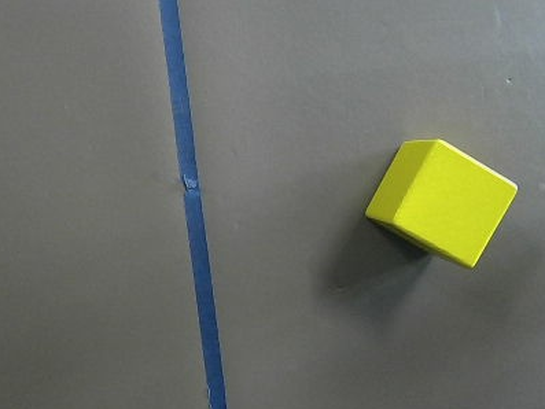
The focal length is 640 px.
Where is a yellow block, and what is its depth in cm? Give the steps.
Pixel: (438, 196)
Edge pixels: (389, 169), (496, 228)
Span in the image = √((496 − 389)² + (228 − 169)²) = 122 px
Actual span ≈ 6.3 cm
Depth = focal length × actual span ÷ span in the image = 640 × 6.3 ÷ 122 = 33.0 cm
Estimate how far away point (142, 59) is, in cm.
35.0
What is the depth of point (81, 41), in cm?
34.6
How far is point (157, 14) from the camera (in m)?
0.349
